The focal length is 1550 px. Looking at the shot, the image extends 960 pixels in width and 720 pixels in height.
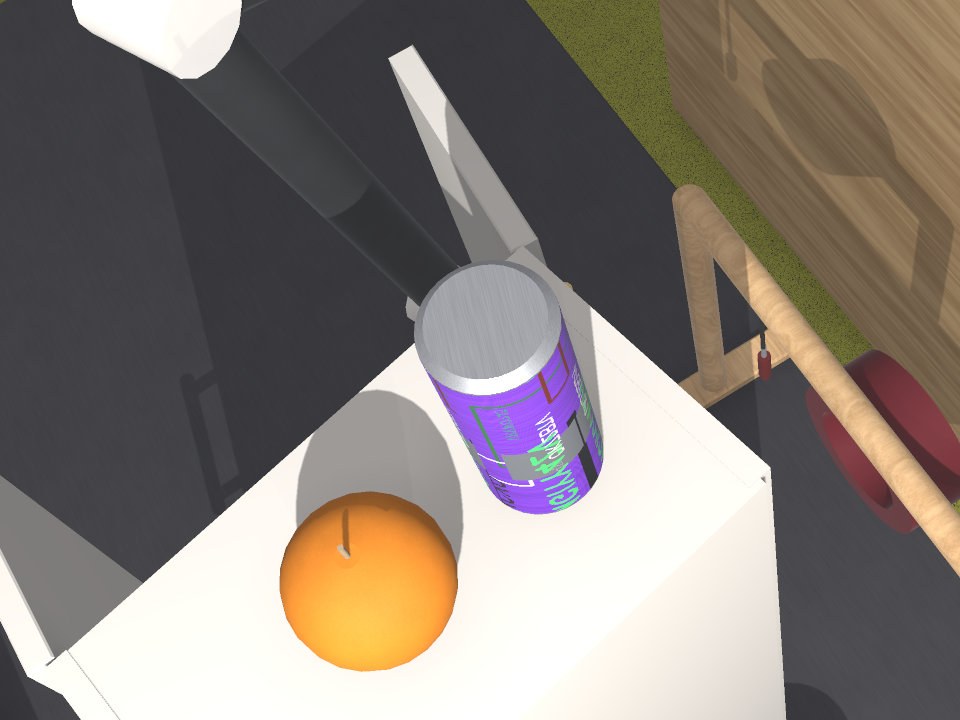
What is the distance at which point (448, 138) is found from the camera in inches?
29.16

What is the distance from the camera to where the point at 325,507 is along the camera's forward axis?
611 mm

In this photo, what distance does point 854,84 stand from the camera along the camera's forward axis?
181.1 centimetres

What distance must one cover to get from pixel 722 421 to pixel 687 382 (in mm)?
44

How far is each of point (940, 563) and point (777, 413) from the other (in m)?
0.181

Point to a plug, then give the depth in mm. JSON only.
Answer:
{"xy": [764, 364], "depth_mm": 1104}

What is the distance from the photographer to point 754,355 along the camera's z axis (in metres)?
1.316

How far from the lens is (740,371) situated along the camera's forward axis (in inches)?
51.67

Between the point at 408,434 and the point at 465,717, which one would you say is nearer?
the point at 465,717

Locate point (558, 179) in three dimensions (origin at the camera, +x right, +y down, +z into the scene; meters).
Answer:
(0.073, -0.168, 1.441)

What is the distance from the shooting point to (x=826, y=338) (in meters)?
2.330

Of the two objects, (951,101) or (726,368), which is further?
(951,101)

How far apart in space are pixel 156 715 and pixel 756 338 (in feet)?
2.590

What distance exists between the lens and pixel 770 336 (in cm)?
132.1

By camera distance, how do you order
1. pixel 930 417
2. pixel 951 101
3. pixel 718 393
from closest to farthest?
pixel 930 417 → pixel 718 393 → pixel 951 101

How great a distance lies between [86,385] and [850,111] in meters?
0.975

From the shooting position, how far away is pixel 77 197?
153.9 centimetres

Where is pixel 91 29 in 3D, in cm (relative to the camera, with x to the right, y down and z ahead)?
(-19.0, -16.1, 75.5)
